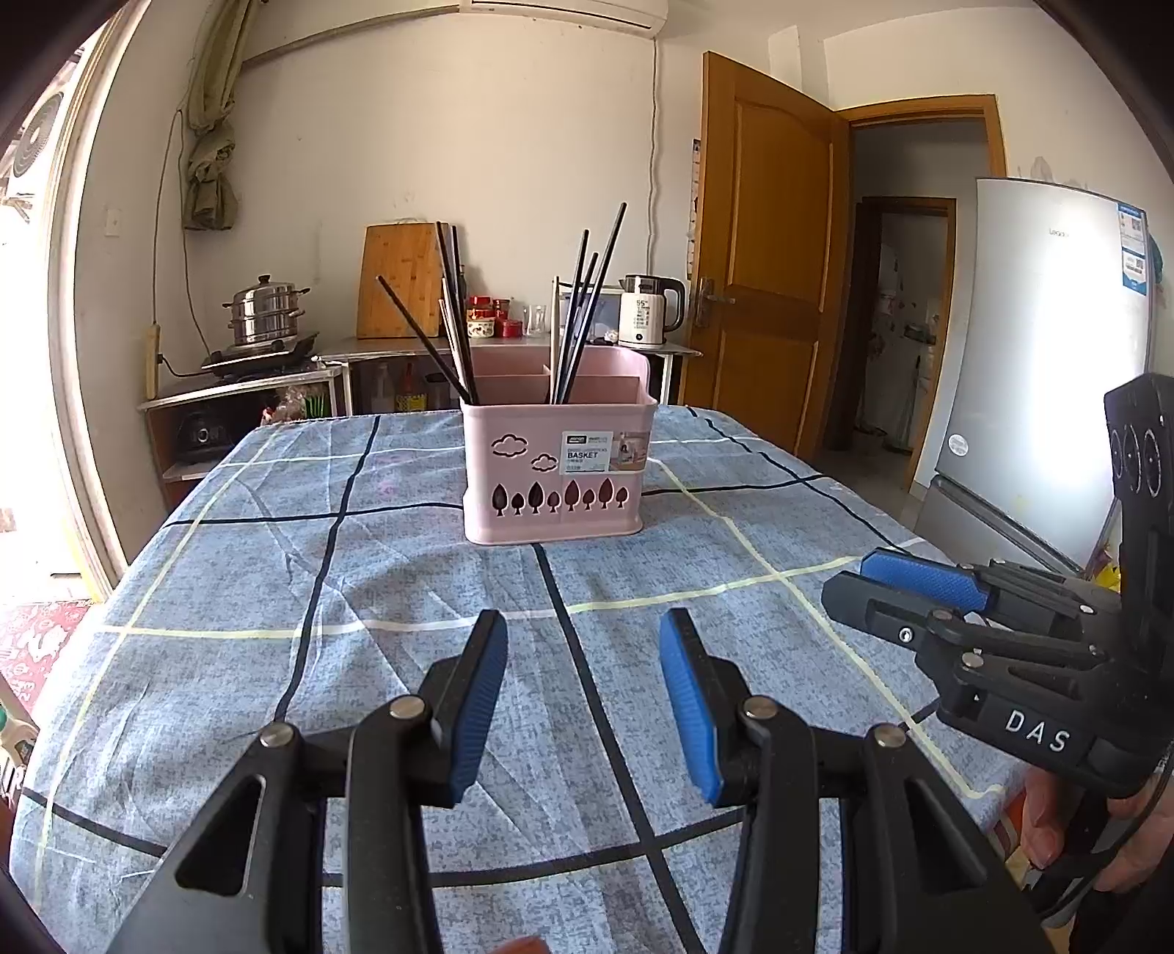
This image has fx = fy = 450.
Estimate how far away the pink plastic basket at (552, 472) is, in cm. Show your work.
Actual size ≈ 13.9 cm
Edges: (465, 445), (648, 441)
Apparent size = sqrt((648 - 465)^2 + (445 - 441)^2) = 183 px
Depth = focal length * actual size / apparent size = 450 * 13.9 / 183 = 34.2 cm
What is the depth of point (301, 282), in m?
1.305
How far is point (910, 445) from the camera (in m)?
3.268
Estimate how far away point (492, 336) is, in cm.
150.8
